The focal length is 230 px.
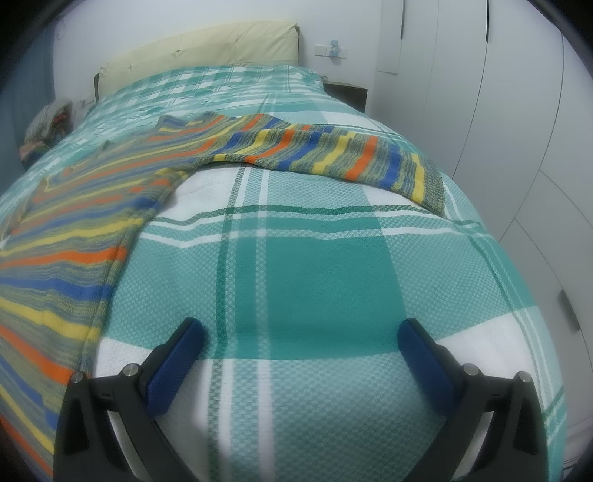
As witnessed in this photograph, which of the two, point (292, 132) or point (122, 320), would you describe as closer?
point (122, 320)

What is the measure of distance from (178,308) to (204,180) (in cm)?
12.3

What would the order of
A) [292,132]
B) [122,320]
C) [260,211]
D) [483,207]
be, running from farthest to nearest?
[483,207] > [292,132] > [260,211] > [122,320]

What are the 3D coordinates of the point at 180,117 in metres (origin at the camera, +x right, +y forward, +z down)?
(-0.239, 0.353, -0.277)

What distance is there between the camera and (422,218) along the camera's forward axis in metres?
0.15

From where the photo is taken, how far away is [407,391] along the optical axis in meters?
0.08

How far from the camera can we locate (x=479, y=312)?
0.10 meters

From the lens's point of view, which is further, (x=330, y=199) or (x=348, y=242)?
(x=330, y=199)

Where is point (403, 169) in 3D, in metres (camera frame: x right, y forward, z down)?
(0.098, 0.190, -0.081)

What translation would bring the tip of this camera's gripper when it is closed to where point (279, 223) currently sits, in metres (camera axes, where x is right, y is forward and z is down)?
(-0.013, 0.013, -0.056)

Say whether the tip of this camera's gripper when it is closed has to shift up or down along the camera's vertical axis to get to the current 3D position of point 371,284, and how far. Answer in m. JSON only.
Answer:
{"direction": "up", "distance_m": 0.021}

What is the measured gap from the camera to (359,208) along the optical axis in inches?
6.01

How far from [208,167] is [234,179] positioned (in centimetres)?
4.5

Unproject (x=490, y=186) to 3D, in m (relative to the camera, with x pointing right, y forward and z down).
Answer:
(0.747, 0.629, -0.266)

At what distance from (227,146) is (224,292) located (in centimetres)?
18.1

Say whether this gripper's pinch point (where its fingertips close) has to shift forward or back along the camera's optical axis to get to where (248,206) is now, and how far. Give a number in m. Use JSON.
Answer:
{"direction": "forward", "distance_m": 0.024}

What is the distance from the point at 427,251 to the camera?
128 mm

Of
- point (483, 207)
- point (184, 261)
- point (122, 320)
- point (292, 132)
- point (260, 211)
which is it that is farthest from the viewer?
point (483, 207)

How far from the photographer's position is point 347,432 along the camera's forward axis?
0.07 metres

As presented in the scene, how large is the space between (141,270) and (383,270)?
0.466 feet

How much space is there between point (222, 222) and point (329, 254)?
0.237ft

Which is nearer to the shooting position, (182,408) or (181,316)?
(182,408)

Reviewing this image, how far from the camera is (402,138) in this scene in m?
0.27

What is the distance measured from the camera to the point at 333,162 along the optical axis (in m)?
0.19

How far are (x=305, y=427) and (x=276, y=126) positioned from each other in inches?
11.20

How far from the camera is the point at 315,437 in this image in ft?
0.22

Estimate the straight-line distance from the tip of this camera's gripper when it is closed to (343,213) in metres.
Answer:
0.07
